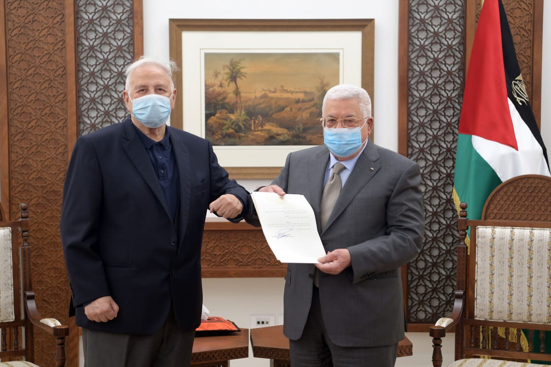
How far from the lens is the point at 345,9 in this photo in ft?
11.3

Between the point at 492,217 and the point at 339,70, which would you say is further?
the point at 339,70

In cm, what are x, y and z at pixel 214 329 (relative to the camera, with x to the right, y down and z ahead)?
(-31, 74, 261)

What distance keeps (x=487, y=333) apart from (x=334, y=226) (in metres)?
1.71

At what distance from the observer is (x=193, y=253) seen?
185 cm

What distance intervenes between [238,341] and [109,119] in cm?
177

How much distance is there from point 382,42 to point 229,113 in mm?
1144

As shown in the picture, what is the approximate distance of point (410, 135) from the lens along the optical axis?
137 inches

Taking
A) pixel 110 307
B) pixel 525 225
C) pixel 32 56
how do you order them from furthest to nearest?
pixel 32 56
pixel 525 225
pixel 110 307

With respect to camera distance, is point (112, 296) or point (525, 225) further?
point (525, 225)

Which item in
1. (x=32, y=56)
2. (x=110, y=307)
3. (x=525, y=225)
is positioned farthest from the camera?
(x=32, y=56)

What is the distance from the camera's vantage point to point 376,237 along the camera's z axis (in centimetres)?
180

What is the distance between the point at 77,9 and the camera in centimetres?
338

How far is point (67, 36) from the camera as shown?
131 inches

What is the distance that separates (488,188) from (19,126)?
300 centimetres

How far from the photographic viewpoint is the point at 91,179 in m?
1.71

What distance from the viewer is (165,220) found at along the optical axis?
1.75 m

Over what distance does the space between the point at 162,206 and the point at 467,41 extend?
2550 mm

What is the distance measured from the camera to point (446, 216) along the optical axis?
350cm

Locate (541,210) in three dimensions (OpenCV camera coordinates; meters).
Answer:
(1.44, 0.15, 2.78)

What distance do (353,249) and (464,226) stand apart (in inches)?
45.7

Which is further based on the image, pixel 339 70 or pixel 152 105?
pixel 339 70

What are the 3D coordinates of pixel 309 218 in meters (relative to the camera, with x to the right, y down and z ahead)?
(0.12, 0.12, 1.79)
